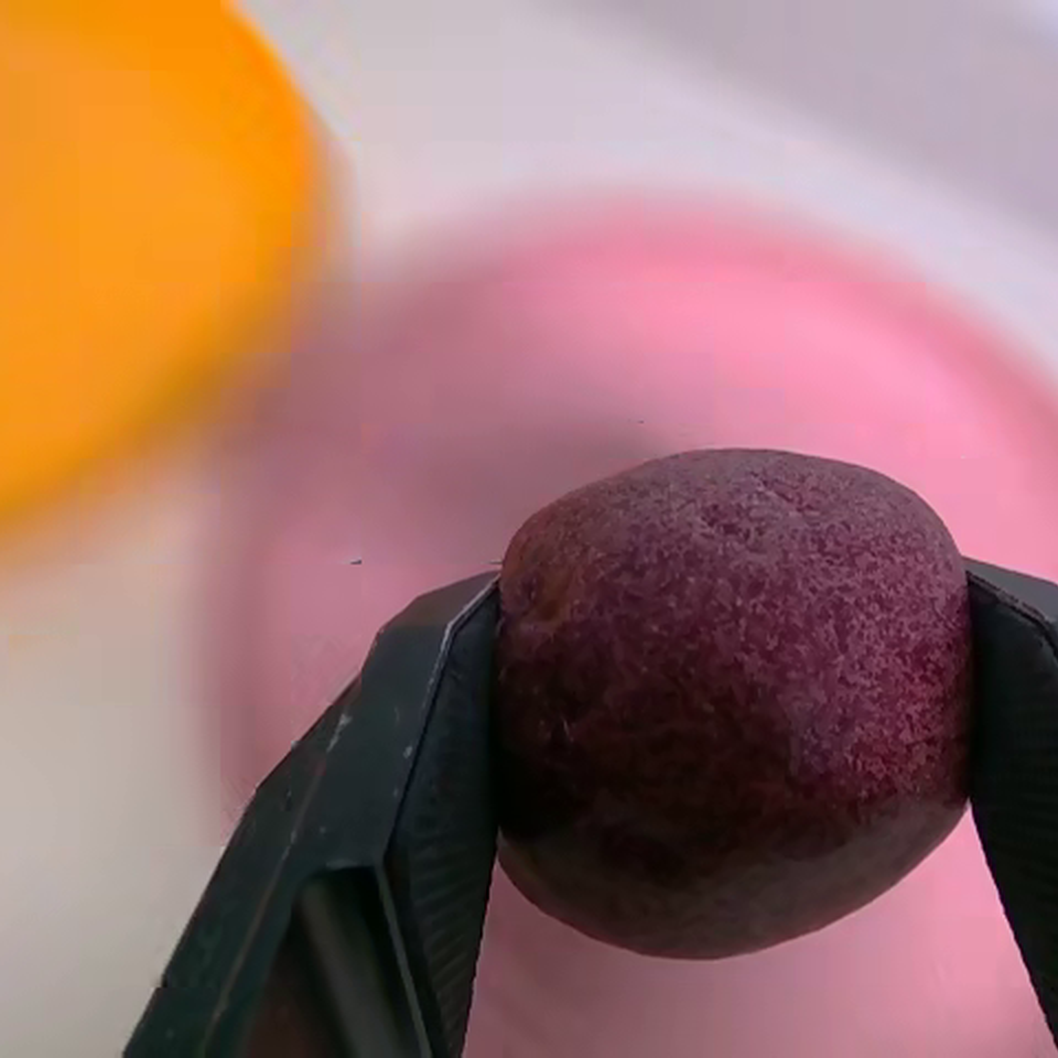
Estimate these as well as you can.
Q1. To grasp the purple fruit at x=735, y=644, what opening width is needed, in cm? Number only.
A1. 4.5

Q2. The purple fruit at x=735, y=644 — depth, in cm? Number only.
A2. 7.4

